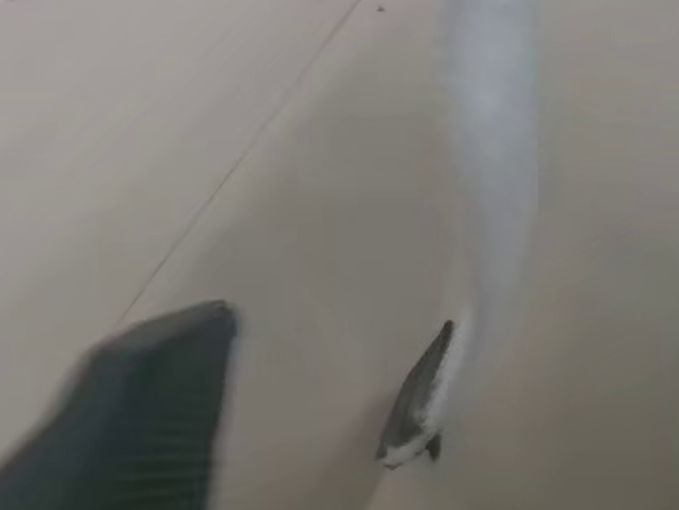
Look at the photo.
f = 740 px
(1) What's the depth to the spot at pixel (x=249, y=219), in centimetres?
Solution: 16.9 centimetres.
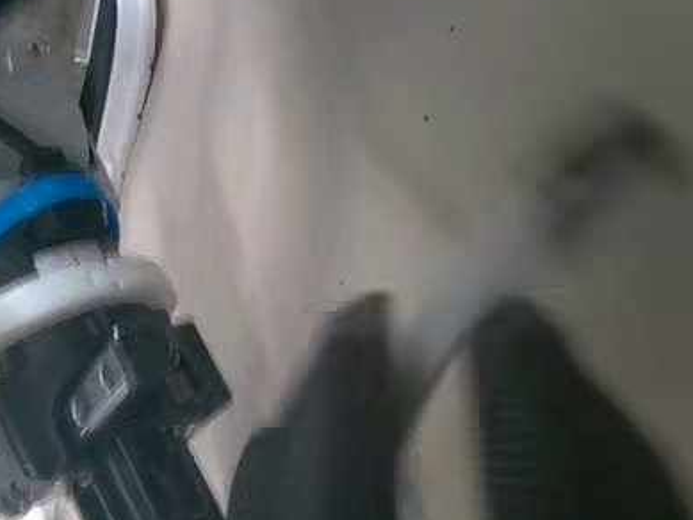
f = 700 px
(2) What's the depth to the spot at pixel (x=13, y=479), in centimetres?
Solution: 17.0 centimetres.
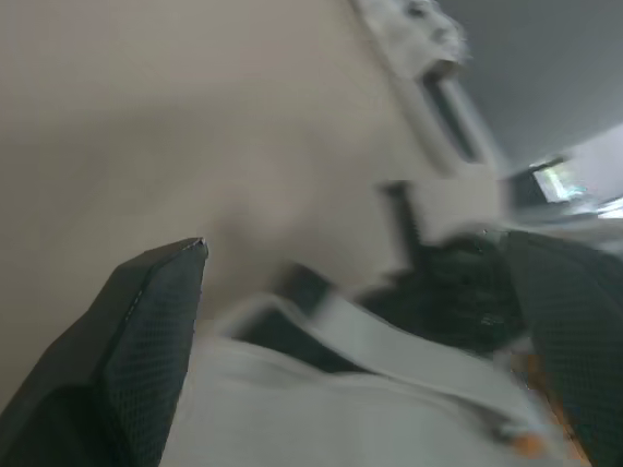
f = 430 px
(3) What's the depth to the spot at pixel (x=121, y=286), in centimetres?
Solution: 7.1 centimetres.
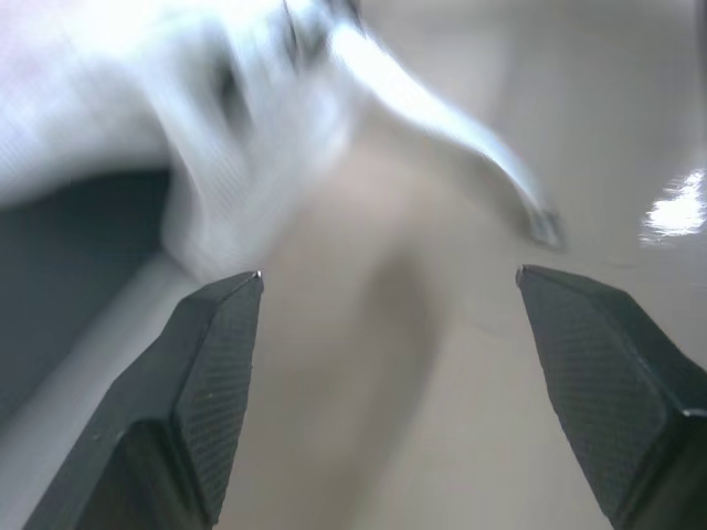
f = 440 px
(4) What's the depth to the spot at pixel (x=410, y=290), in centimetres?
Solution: 16.1 centimetres.
